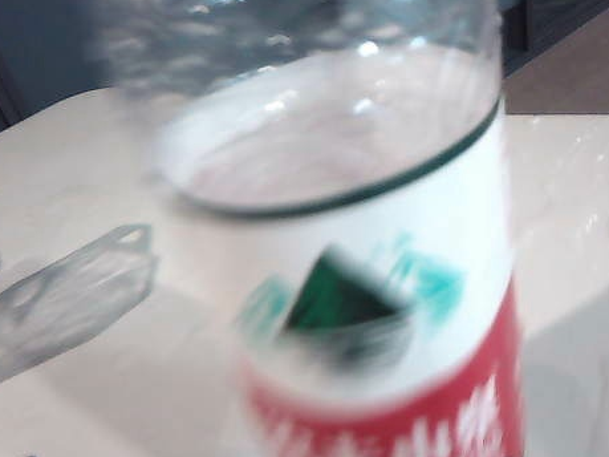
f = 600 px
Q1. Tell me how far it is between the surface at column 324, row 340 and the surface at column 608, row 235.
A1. about 8.2 inches

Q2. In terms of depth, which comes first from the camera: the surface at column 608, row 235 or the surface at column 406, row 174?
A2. the surface at column 406, row 174

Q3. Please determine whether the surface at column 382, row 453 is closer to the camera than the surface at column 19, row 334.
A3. yes

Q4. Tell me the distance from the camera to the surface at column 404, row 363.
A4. about 4.0 inches

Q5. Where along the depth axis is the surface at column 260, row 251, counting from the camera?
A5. about 3.7 inches

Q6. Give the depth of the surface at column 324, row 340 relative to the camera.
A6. about 3.9 inches

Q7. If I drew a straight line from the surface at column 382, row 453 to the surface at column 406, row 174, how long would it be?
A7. about 2.3 inches

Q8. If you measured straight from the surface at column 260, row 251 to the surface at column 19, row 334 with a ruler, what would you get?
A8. about 10.2 inches

